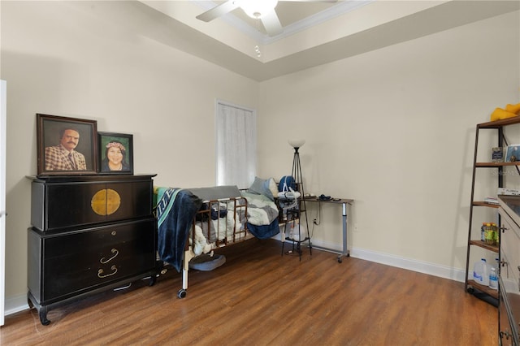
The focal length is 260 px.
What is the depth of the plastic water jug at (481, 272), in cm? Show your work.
Endpoints: (482, 258), (482, 285)
Actual span ~ 25.6 cm
Apparent span = 285 - 258 = 27 px
Depth = focal length * actual span / apparent span = 260 * 25.6 / 27 = 246.5 cm
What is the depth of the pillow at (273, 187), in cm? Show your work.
Endpoints: (272, 177), (274, 197)
Actual span ~ 27.1 cm
Apparent span = sqrt((274 - 272)**2 + (197 - 177)**2) = 20 px
Depth = focal length * actual span / apparent span = 260 * 27.1 / 20 = 352.3 cm
